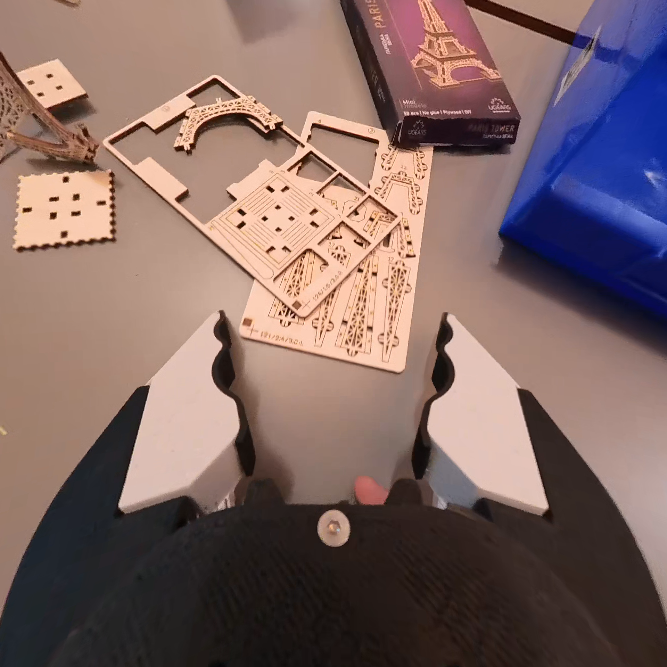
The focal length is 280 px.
Input: I'd like to know the distance between the point at (139, 334) and the point at (214, 347). Use millimetres.
Output: 70 mm
Input: How far off is the point at (43, 389) from whoever took this picture? Use millimetres.
Output: 131 mm
Input: Taking the point at (299, 385) as the reference, how far behind it is the point at (459, 279) in depth? Use millimetres.
Output: 28 mm
Input: Need the farther of the point at (214, 347) and the point at (413, 164) from the camera.
Output: The point at (413, 164)
Input: please estimate depth for the point at (139, 334)
Use millimetres.
Output: 142 mm
Input: Estimate how far from the lens the point at (302, 320) is. Use millimetres.
Output: 152 mm
